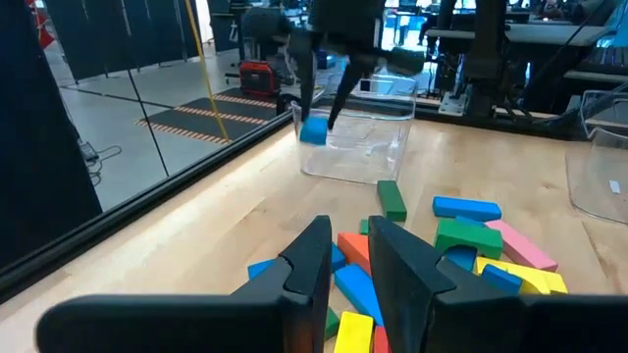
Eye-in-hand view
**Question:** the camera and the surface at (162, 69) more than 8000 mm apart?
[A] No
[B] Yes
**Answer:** [A]

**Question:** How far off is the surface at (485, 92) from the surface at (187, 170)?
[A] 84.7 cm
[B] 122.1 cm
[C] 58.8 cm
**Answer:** [C]

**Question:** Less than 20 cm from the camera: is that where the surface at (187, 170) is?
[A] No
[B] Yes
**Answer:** [A]

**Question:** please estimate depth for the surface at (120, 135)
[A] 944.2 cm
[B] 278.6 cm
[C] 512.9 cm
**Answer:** [B]

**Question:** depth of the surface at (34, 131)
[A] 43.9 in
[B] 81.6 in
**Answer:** [A]

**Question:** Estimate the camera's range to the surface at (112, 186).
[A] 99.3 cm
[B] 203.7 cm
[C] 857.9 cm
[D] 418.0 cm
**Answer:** [B]

